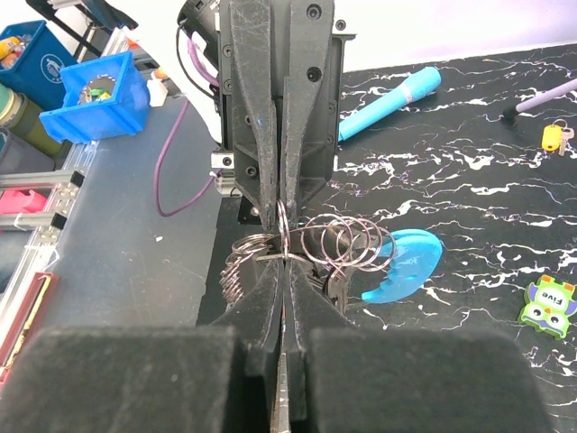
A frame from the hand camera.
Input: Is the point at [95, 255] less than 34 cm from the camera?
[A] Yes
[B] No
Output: B
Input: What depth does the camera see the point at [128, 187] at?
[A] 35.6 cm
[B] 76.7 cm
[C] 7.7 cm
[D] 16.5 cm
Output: B
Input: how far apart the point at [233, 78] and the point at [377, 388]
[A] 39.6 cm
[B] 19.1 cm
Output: B
